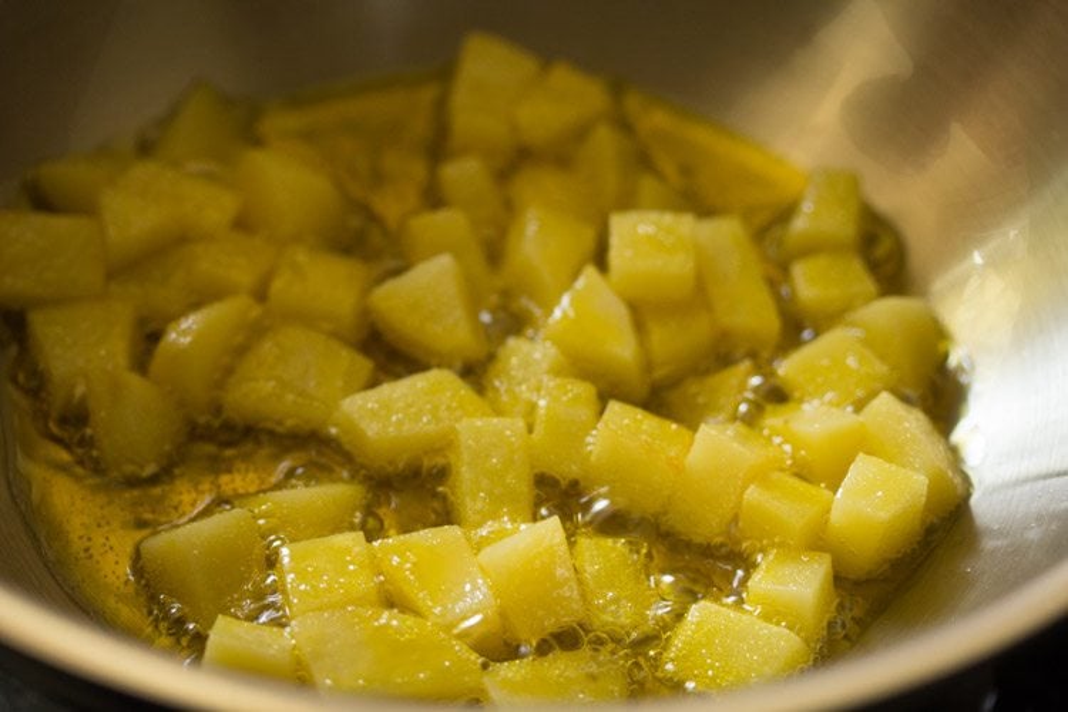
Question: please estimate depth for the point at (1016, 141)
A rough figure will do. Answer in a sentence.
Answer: The point at (1016, 141) has a depth from the camera of 34cm.

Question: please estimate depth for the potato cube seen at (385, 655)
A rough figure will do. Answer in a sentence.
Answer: The potato cube seen at (385, 655) has a depth from the camera of 26cm.

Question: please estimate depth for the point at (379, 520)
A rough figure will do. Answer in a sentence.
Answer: The point at (379, 520) has a depth from the camera of 31cm.

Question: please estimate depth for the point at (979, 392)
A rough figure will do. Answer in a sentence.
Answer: The point at (979, 392) has a depth from the camera of 33cm.

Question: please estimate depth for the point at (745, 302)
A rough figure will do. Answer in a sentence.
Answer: The point at (745, 302) has a depth from the camera of 33cm.

